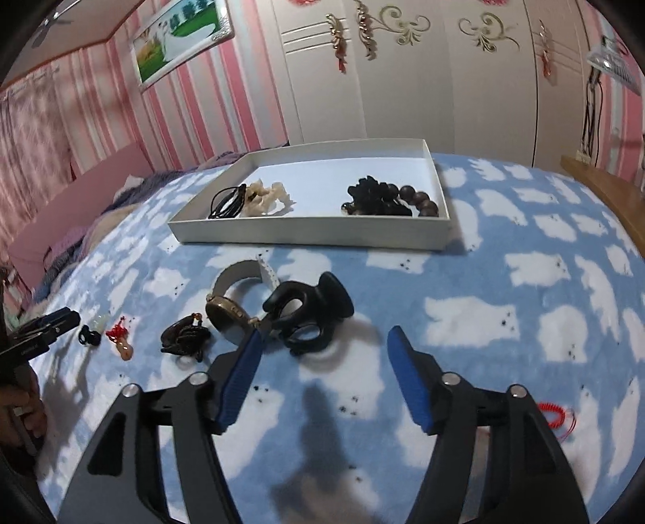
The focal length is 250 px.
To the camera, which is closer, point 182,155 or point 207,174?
point 207,174

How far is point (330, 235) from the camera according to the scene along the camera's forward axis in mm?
224

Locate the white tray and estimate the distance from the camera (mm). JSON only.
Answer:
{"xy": [311, 230], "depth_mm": 226}

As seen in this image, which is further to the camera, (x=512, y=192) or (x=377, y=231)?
(x=512, y=192)

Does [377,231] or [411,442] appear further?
[377,231]

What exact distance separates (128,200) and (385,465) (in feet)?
7.96

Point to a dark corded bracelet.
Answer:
(186,339)

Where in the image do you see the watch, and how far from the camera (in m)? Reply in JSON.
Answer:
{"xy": [226, 312], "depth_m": 0.154}

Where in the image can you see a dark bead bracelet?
[391,200]

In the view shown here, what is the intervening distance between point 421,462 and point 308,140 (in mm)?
1254

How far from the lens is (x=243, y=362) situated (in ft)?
0.29

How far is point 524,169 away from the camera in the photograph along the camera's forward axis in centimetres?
29.7

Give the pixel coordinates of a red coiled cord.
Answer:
(560, 414)

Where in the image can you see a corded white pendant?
(100, 324)

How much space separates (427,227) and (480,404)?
15.4 centimetres

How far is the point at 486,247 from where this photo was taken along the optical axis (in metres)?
0.20

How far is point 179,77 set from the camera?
1.47m

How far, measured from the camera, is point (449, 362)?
0.13 meters

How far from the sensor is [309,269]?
0.712 feet

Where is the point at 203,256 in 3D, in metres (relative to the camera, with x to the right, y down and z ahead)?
(-0.138, -0.009, 0.264)

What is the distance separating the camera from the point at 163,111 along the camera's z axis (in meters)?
1.75

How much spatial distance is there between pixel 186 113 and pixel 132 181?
0.98 meters

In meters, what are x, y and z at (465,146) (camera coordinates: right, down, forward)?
(0.628, -0.524, 0.876)
